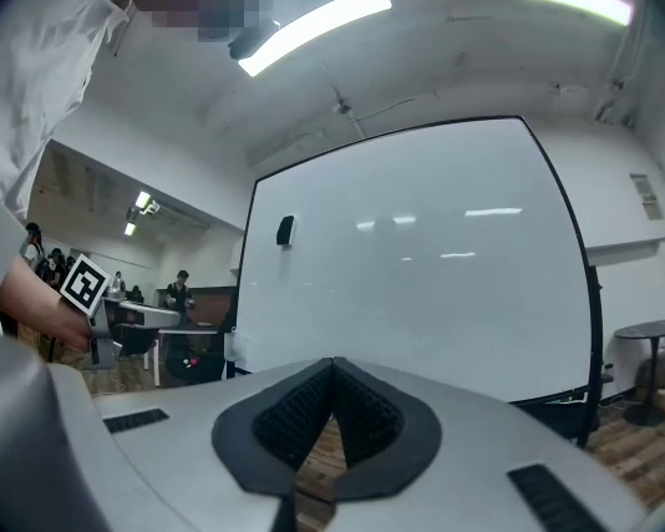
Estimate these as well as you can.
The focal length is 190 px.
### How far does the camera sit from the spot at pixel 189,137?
approximately 171.7 cm

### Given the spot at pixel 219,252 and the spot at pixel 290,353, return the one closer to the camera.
the spot at pixel 290,353

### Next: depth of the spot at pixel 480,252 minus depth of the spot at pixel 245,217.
approximately -212.0 cm

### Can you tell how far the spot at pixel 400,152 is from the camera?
approximately 55.5 cm

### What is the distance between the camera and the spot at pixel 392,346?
approximately 43.7 cm

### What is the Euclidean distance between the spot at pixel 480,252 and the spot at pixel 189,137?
approximately 292.6 cm

